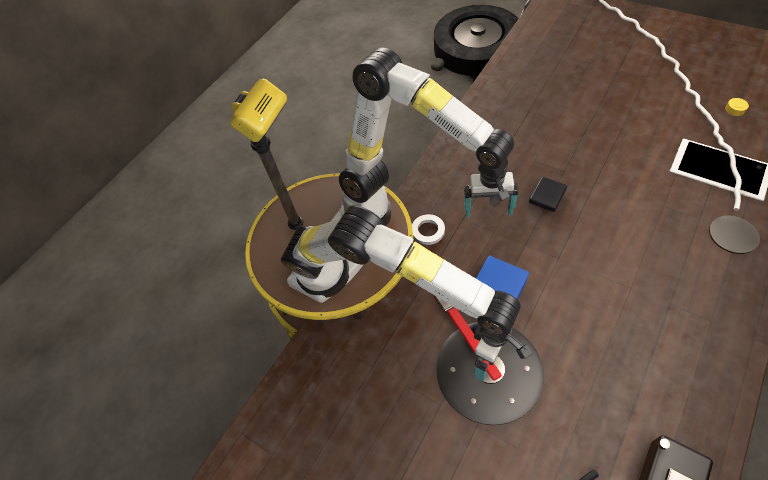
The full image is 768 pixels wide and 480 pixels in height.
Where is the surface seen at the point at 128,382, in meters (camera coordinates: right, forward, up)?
(-1.251, 2.505, -0.698)

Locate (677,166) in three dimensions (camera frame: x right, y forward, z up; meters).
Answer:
(1.081, 1.884, 0.271)

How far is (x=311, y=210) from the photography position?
71.65 inches

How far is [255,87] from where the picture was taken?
131.8cm

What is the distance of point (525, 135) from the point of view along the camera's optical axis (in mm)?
2058

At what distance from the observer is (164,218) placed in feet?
9.986

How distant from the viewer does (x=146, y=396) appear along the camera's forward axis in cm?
245.7

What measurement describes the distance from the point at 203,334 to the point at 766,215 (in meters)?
2.448

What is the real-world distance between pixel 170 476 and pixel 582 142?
2240mm

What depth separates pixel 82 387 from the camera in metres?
2.517

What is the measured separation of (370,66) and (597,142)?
1156 mm

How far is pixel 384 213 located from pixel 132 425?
1665mm

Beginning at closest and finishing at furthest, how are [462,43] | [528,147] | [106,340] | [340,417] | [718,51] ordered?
1. [340,417]
2. [528,147]
3. [718,51]
4. [106,340]
5. [462,43]

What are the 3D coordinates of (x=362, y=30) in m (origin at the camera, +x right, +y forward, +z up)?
(-0.161, 3.822, 1.564)

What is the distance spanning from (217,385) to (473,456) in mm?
1459

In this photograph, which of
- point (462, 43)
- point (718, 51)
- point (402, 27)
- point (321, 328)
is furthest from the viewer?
point (402, 27)

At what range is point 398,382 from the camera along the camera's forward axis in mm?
1573

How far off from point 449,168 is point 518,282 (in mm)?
582

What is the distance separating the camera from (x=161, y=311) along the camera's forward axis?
270.2 centimetres

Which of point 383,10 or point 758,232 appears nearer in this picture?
point 758,232

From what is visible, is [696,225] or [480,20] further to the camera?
[480,20]

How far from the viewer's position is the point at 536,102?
2150mm
